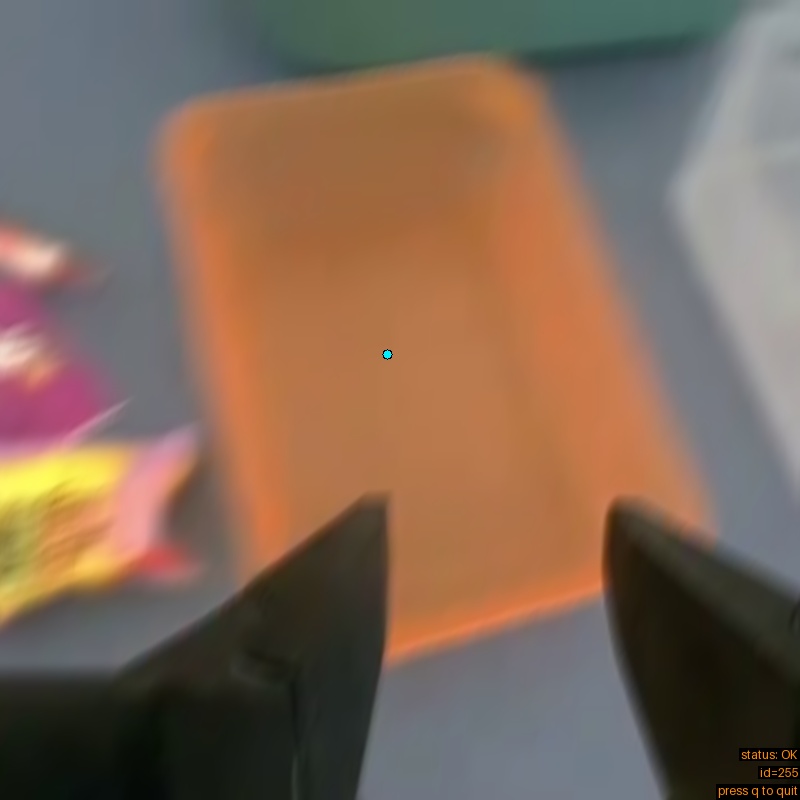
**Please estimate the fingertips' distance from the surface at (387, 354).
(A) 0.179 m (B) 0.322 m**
A

